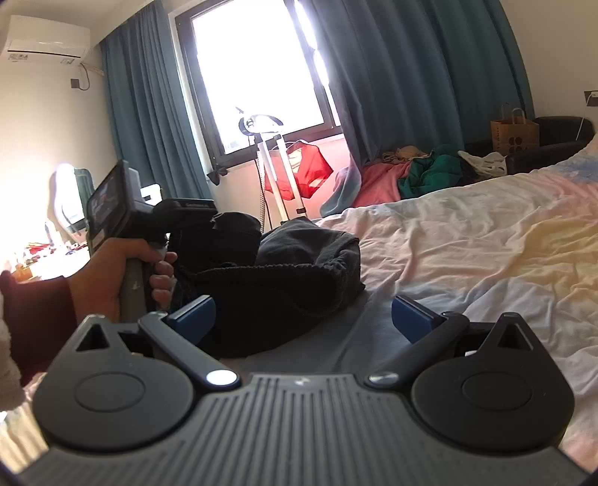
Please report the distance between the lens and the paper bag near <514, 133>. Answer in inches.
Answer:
47.5 in
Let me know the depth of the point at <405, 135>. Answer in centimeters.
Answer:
154.5 cm
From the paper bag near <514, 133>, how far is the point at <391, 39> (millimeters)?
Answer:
929 mm
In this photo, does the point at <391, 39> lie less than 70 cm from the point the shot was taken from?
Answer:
nope
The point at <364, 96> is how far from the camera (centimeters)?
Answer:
144.0 cm
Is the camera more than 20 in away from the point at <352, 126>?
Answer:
yep
